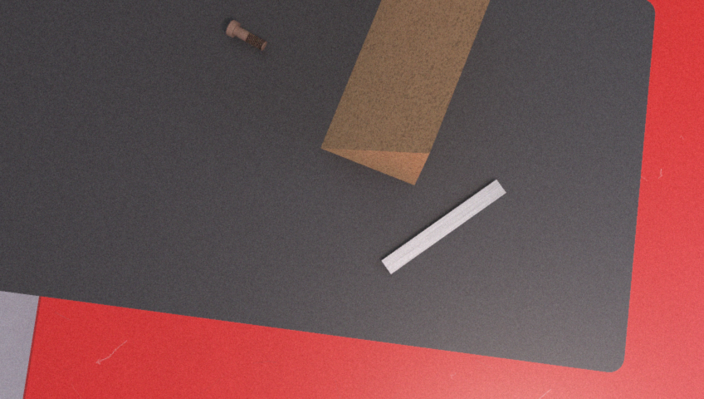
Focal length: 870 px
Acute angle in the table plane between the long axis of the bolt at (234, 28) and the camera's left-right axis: 30°
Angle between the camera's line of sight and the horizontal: 82°
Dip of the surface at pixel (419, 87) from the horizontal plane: 60°
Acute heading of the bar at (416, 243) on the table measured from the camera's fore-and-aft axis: 55°
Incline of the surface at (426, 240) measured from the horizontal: 0°
